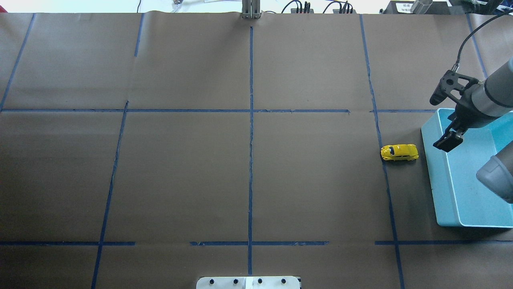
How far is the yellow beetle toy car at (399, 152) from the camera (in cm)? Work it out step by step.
Edge pixels: (380, 152), (418, 152)
Real size: about 10.6 cm
Size in the image = 418 - 380 = 38 px
Focal length: about 280 px
Distance = focal length * real size / size in the image = 280 * 10.6 / 38 = 78.1 cm
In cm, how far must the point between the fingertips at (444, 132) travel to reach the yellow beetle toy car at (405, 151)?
11.3
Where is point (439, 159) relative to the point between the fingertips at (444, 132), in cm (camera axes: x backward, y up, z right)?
-4.3, -7.3, 1.4
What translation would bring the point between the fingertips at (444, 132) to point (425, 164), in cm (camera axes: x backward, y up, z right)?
-10.4, -9.2, 1.3
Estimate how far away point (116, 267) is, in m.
0.734
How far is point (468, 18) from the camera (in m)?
1.037
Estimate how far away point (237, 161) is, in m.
0.841
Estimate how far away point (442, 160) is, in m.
0.752
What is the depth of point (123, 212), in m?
0.786
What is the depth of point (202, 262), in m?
0.738
